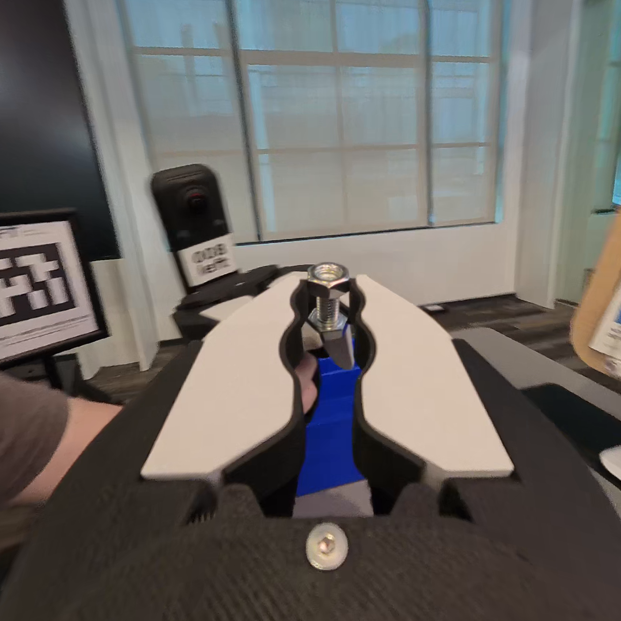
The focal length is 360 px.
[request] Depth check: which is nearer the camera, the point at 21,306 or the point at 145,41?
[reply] the point at 21,306
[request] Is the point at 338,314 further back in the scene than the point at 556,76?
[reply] nope
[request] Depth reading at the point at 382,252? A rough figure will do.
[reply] 3.1 m
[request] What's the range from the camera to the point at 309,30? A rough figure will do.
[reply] 2.6 m
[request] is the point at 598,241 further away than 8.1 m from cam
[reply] nope
